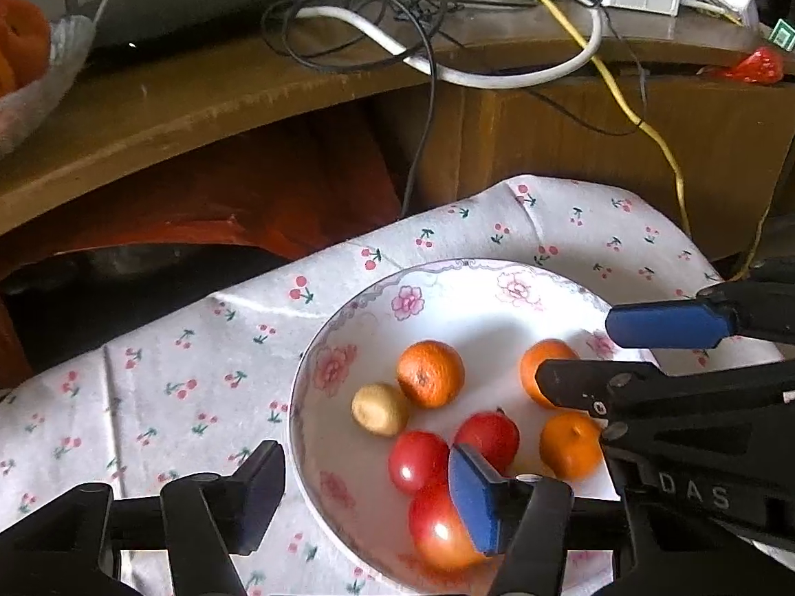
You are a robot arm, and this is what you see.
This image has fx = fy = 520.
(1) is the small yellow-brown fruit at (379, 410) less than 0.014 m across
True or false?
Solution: false
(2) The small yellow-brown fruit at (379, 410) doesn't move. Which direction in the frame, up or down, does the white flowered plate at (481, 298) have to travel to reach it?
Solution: down
